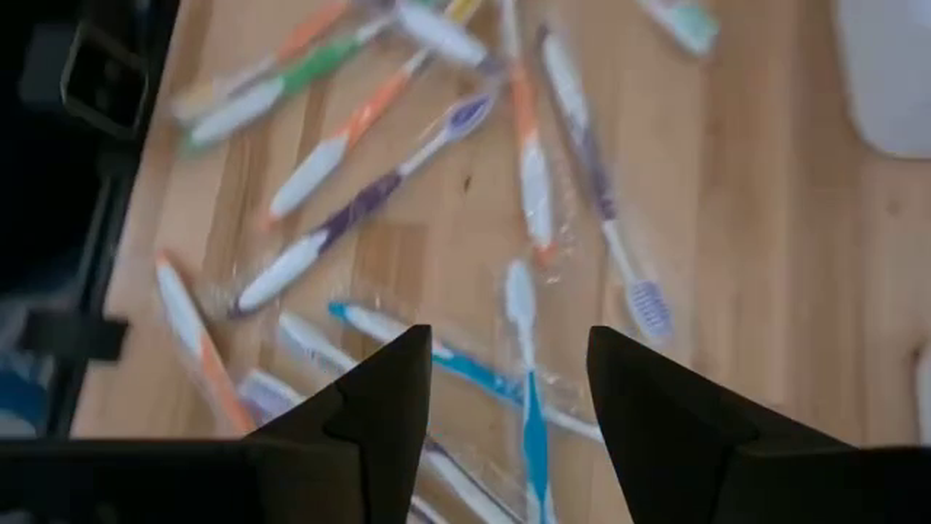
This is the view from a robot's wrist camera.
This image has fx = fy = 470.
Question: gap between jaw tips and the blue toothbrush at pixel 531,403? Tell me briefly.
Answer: The distance from the fingertips to the blue toothbrush at pixel 531,403 is 131 millimeters.

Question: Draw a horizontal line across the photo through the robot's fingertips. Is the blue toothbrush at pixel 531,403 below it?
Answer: Yes.

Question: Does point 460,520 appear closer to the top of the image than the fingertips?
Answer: No.

